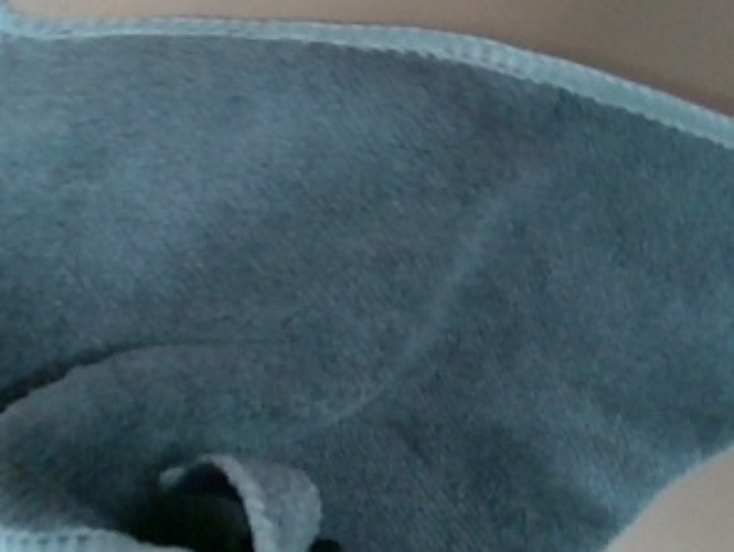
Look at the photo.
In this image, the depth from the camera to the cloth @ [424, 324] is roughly 198 mm.
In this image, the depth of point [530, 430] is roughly 208 mm.
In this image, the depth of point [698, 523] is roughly 273 mm.
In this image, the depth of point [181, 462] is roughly 179 mm.
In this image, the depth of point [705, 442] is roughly 222 mm.
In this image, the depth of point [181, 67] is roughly 180 mm.
